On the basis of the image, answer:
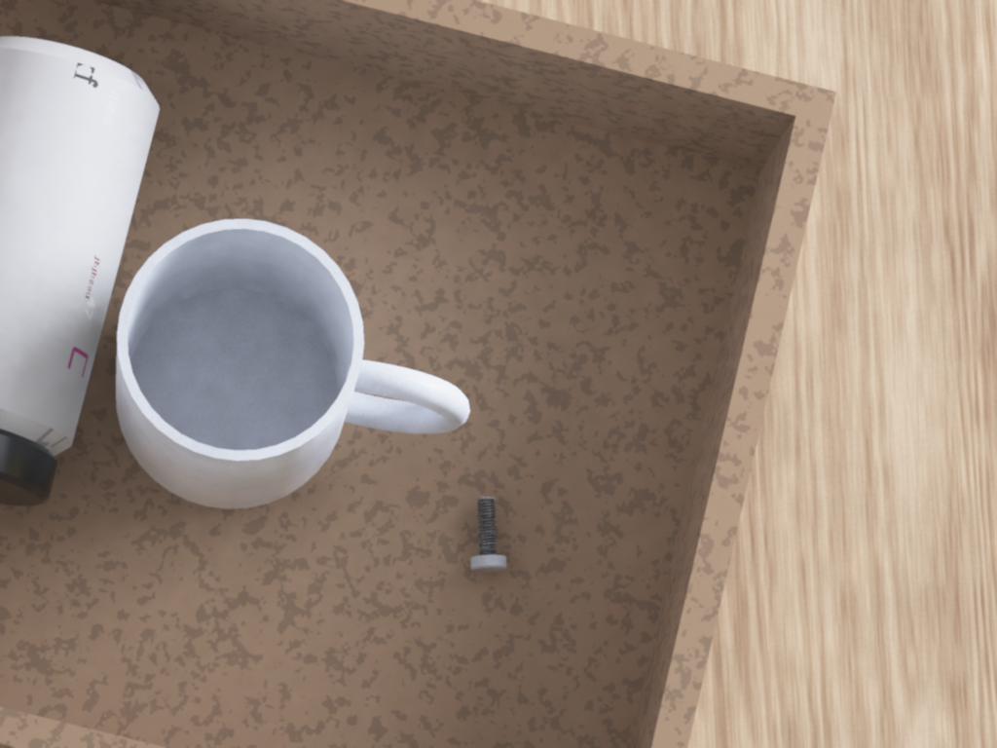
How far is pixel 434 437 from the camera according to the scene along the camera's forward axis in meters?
1.38

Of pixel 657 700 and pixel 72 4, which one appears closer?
pixel 657 700

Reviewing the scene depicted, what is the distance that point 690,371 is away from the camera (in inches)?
54.94

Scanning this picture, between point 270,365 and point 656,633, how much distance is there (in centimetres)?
15.1

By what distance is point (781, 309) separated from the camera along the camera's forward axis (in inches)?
52.28

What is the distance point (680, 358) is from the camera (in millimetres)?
1396

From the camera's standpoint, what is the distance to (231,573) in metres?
1.37

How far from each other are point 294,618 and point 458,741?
0.214 feet

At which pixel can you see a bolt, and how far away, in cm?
(487, 539), 137.0 cm

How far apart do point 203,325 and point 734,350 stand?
0.564 feet

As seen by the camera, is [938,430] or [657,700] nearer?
[657,700]

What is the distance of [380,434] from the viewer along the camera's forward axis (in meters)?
1.38

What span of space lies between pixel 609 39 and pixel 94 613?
0.24 metres

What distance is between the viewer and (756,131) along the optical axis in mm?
1368

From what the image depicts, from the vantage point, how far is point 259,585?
1.37m

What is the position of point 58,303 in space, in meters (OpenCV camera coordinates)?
(-0.135, -0.022, 1.321)

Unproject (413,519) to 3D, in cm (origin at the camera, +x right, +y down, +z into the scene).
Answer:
(-2.7, 4.7, 137.8)
